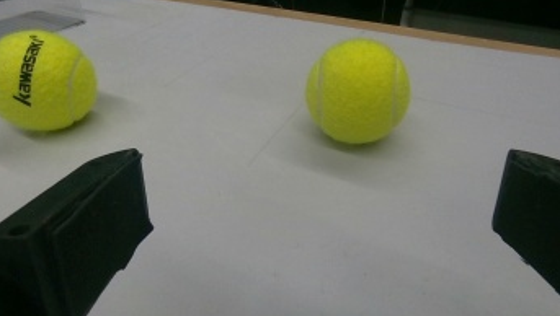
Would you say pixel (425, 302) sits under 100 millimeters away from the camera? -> no
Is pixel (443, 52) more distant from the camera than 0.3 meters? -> yes
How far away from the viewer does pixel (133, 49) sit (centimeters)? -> 37.0 centimeters
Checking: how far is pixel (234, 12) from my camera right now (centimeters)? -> 47.4 centimeters
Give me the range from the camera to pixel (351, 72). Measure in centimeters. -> 19.6 centimeters
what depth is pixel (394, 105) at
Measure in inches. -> 8.0 inches
